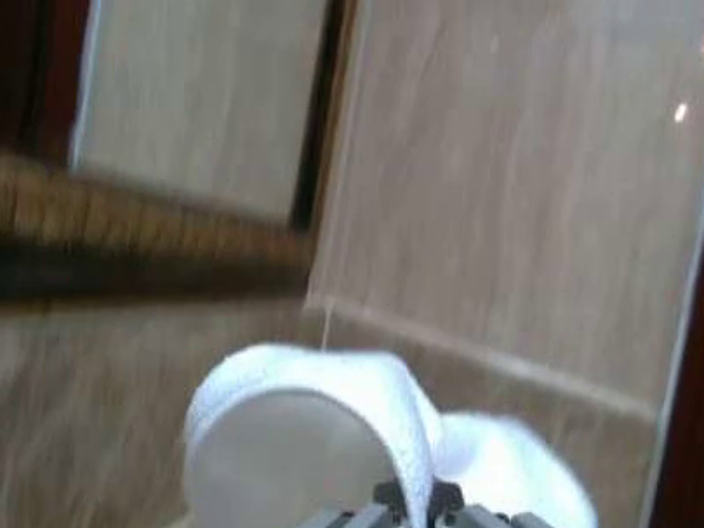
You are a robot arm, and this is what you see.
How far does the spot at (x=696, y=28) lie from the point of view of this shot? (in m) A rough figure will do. 0.60 m
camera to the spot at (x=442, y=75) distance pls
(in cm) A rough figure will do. 66 cm
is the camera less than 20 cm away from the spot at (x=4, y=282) no
